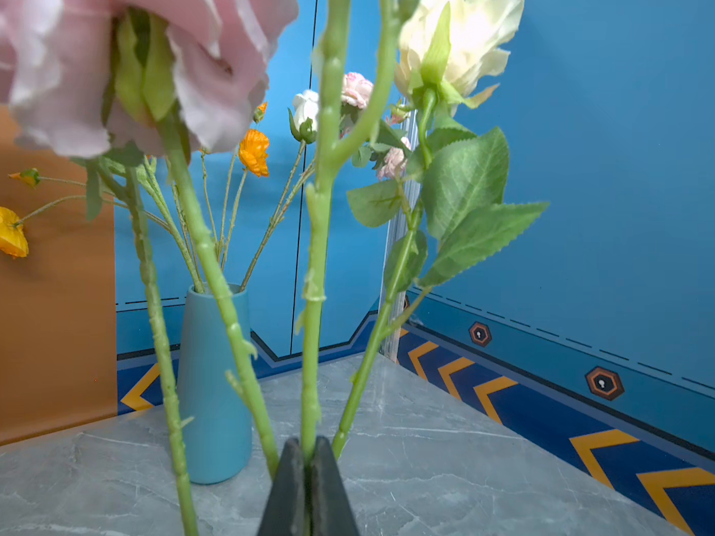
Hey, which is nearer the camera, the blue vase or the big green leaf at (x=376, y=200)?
The big green leaf is nearer the lens.

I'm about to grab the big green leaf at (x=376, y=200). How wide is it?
I'd put it at 1.3 inches.

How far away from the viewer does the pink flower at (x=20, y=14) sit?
Roughly 2.6 inches from the viewpoint.

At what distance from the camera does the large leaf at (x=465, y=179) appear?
Close to 6.7 inches.

